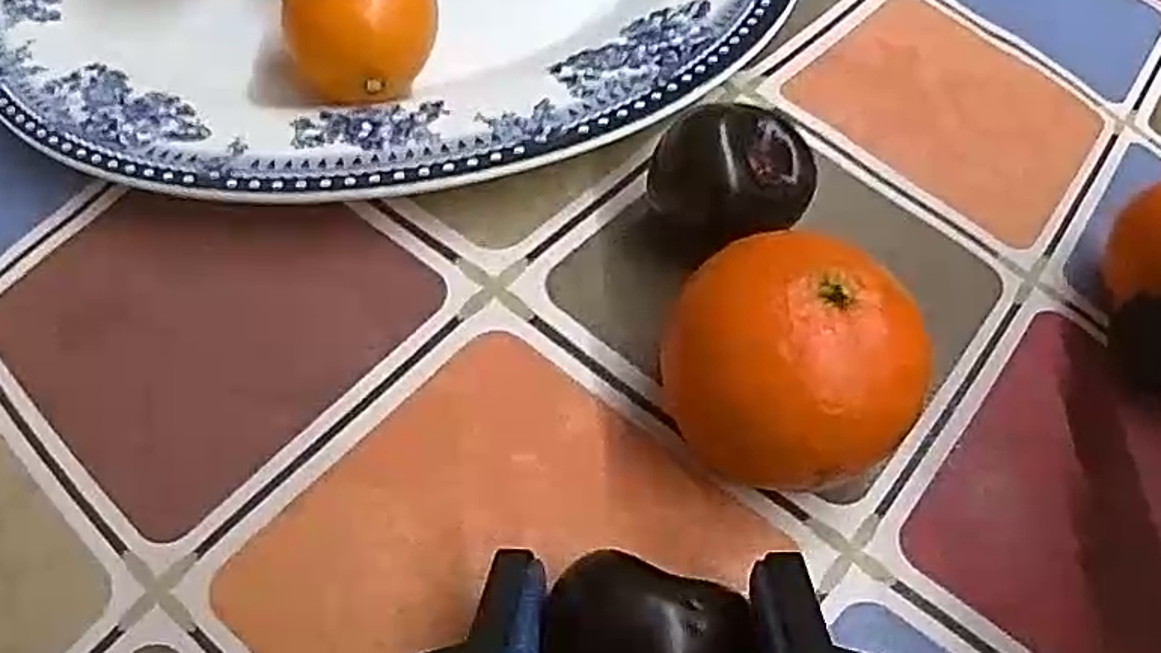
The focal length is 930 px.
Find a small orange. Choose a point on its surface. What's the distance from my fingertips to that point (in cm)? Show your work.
Where the fingertips would meet: pixel (646, 587), depth ≈ 13.1 cm
Small orange: pixel (795, 364), depth ≈ 12.6 cm
Ahead = object depth - fingertip depth = 12.6 - 13.1 = -0.5 cm
Right of the fingertips ≈ 2.0 cm
Down from the fingertips ≈ -3.2 cm
Straight-line distance = √(ahead² + right² + down²) = √((-0.5)² + 2.0² + (-3.2)²) = 3.8 cm
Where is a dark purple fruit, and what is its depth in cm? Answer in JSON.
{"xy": [644, 650], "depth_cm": 10.6}
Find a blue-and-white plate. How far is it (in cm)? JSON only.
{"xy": [594, 11], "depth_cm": 20.0}
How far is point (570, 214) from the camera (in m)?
0.172
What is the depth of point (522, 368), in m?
0.153
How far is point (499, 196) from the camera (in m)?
0.172
